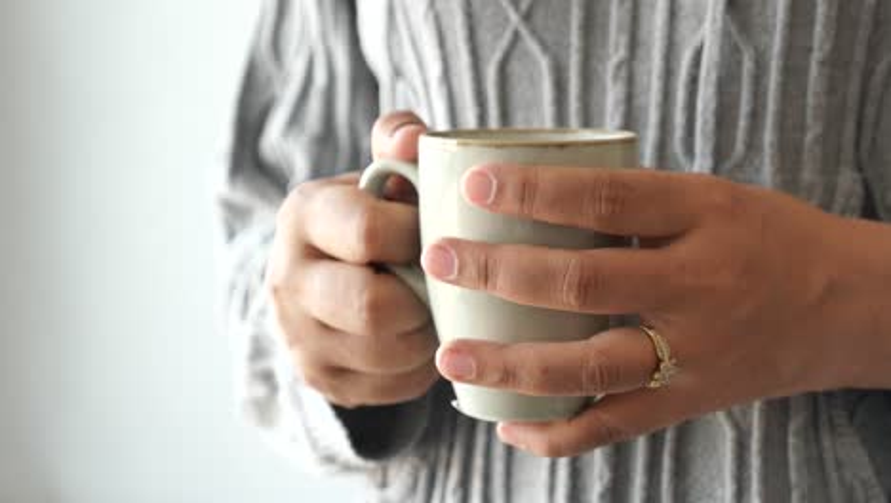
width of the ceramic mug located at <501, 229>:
8.0 centimeters
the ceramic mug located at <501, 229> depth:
52.2 centimeters
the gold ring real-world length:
2.1 centimeters
